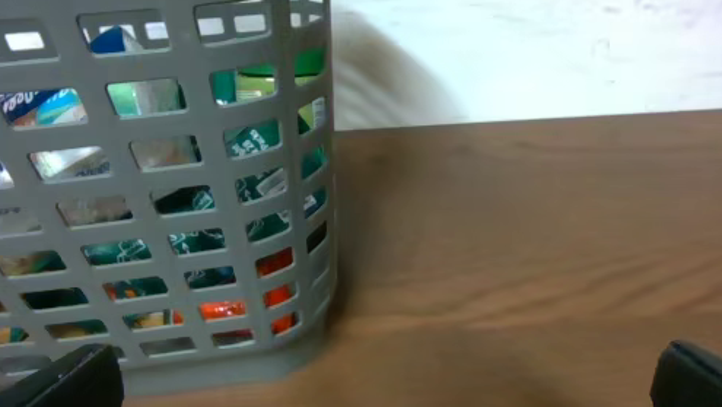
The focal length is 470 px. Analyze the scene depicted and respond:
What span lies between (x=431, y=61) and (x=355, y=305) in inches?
13.78

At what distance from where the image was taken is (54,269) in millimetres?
229

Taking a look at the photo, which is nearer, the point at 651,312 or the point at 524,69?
the point at 651,312

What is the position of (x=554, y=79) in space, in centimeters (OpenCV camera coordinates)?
(24.4, -15.5, 57.8)

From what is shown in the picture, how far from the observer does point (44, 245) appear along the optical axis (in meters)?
0.210

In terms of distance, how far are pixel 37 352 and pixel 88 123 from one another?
14.2 centimetres

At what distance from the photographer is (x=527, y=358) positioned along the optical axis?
0.287 m

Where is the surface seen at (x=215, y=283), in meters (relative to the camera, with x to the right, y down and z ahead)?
(-0.072, 0.040, 0.241)

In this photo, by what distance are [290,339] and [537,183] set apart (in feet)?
1.010

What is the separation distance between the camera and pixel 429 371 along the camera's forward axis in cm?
28.7

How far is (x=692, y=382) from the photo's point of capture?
0.077m

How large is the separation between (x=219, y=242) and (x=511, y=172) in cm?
34.6

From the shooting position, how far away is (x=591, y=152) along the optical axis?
0.513 metres

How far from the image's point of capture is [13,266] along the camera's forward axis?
22.4 centimetres

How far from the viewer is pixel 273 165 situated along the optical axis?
0.206m

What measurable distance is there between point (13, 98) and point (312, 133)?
0.127 metres

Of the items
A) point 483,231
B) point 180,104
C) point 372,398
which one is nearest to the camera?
point 180,104

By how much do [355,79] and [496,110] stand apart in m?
0.185

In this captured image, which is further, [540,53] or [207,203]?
[540,53]

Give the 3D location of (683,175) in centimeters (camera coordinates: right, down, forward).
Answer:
(32.6, -2.8, 45.4)

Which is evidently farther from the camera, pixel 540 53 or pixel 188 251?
pixel 540 53

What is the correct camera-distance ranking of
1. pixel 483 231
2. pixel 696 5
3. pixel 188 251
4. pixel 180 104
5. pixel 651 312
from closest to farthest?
pixel 180 104, pixel 188 251, pixel 651 312, pixel 483 231, pixel 696 5

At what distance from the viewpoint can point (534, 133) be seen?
0.566 metres
